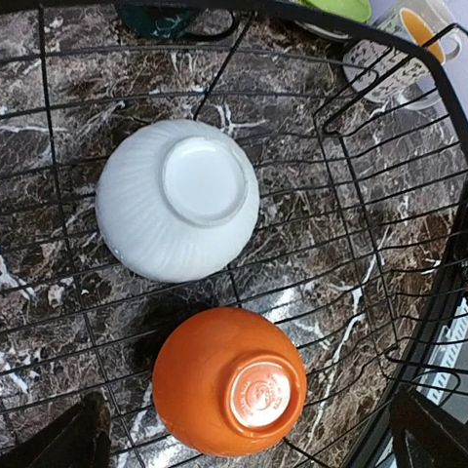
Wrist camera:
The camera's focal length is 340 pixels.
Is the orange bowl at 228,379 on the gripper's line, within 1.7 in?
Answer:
no
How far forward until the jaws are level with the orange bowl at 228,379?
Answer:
approx. 71 mm
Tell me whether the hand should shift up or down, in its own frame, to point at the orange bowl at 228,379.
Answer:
down
